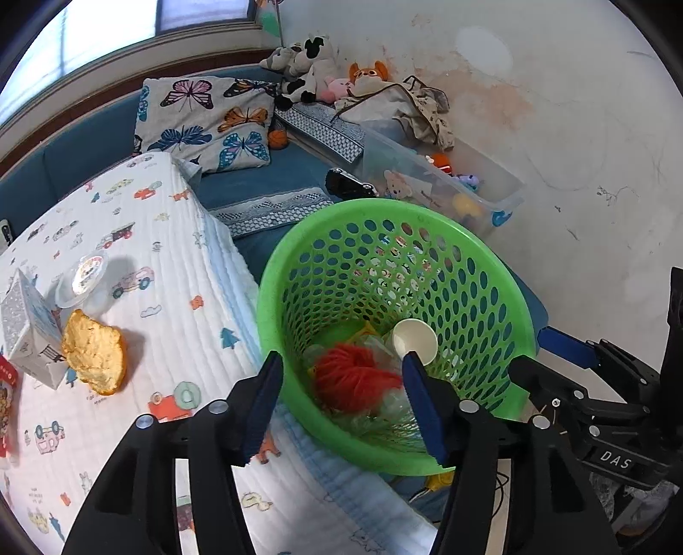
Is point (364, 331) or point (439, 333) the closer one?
point (439, 333)

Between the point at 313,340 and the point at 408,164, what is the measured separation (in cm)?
46.5

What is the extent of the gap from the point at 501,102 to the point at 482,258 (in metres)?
0.63

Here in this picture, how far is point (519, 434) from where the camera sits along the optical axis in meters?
0.06

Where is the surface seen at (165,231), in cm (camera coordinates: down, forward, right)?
(-6.2, 22.7, -18.4)

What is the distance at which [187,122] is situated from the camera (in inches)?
27.83

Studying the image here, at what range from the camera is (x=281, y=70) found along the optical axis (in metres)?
0.87

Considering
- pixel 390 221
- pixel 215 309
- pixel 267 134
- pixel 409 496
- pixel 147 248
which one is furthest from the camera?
pixel 267 134

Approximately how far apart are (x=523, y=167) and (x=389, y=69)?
60.6 cm

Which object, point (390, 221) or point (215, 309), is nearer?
point (215, 309)

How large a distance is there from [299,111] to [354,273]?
92.8 cm

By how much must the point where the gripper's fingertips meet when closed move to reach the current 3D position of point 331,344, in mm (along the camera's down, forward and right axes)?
(53, 290, -14)

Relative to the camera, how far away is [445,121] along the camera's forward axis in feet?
2.16

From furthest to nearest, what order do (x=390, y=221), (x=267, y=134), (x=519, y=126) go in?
1. (x=267, y=134)
2. (x=519, y=126)
3. (x=390, y=221)

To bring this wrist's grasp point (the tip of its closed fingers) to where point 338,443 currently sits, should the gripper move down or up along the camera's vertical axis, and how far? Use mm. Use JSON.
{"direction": "down", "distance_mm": 59}

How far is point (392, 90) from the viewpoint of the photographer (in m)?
0.67

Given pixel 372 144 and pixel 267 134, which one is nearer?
pixel 372 144

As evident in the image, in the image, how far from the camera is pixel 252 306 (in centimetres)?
19.7

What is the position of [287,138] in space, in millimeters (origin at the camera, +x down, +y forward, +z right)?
(-645, 971, -229)

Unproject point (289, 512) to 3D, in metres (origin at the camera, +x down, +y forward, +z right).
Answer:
(0.134, 0.114, -0.031)

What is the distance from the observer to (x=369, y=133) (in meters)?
0.60

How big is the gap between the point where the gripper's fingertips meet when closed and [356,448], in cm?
6.4

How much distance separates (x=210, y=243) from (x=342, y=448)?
0.684 ft

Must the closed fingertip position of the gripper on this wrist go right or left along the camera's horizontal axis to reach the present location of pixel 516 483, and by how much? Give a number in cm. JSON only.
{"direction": "right", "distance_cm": 5.1}

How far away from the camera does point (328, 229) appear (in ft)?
0.85

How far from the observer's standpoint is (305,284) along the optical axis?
28.0 centimetres

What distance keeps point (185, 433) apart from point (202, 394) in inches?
4.02
